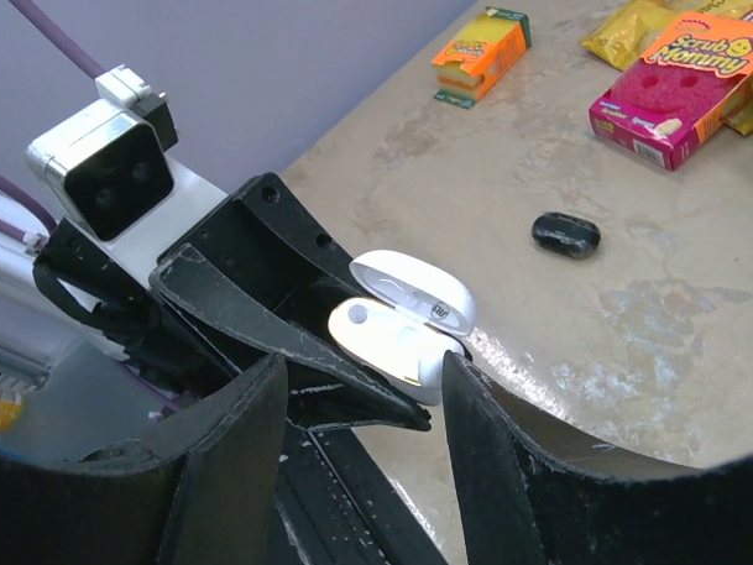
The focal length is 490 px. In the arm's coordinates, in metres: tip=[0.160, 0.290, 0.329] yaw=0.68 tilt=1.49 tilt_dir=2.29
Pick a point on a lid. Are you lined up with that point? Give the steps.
Lid: at (408, 283)
Spot straight below the gripper: (406, 408)
Gap right in the picture: about 0.013 m
Gap up in the picture: about 0.033 m
Picture right, in the arm's axes = (cos(yaw), sin(yaw)) = (cos(0.68), sin(0.68)) = (0.778, 0.629)
Picture up, in the arm's axes = (-sin(yaw), cos(yaw)) = (-0.629, 0.778)
Move = gap right * picture right + gap up * picture up = 0.013 * (0.778, 0.629) + 0.033 * (-0.629, 0.778) = (-0.011, 0.034) m
New position = tip + move = (0.160, 0.290) + (-0.011, 0.034) = (0.149, 0.324) m
Length of the move = sqrt((-0.011)^2 + 0.034^2) = 0.036 m
Lined up (within 0.02 m)? 0.036 >= 0.02, so no
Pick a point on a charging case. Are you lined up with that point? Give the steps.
Charging case: at (399, 333)
Spot straight below the gripper: (406, 408)
Gap right in the picture: about 0.004 m
Gap up in the picture: about 0.022 m
Picture right, in the arm's axes = (cos(yaw), sin(yaw)) = (cos(0.68), sin(0.68)) = (0.778, 0.629)
Picture up, in the arm's axes = (-sin(yaw), cos(yaw)) = (-0.629, 0.778)
Move = gap right * picture right + gap up * picture up = 0.004 * (0.778, 0.629) + 0.022 * (-0.629, 0.778) = (-0.011, 0.020) m
New position = tip + move = (0.160, 0.290) + (-0.011, 0.020) = (0.149, 0.310) m
Length of the move = sqrt((-0.011)^2 + 0.020^2) = 0.023 m
Lined up (within 0.02 m)? 0.023 >= 0.02, so no
